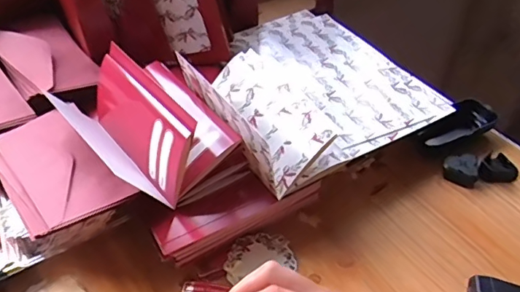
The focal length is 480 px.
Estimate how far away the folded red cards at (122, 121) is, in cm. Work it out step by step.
Edges: (72, 104), (174, 208)
Physical span ≈ 15.0 cm
Apparent span = √((174 − 72)² + (208 − 104)²) = 146 px
Distance = focal length × physical span / apparent span = 480 × 15.0 / 146 = 49.3 cm
